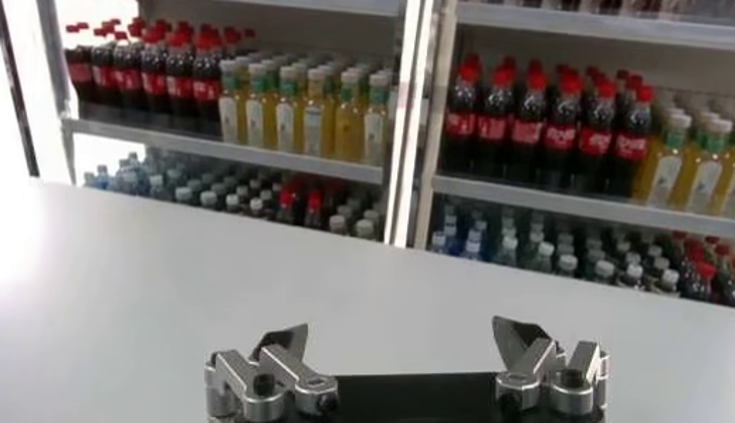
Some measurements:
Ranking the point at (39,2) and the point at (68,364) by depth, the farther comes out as the point at (39,2).
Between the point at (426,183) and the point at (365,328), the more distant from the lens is the point at (426,183).
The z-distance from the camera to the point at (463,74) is ninety-nine centimetres.
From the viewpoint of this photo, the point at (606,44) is one hundred eighteen centimetres away.
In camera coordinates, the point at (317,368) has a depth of thirty-six centimetres.
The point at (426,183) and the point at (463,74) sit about twenty-four centimetres from each other.
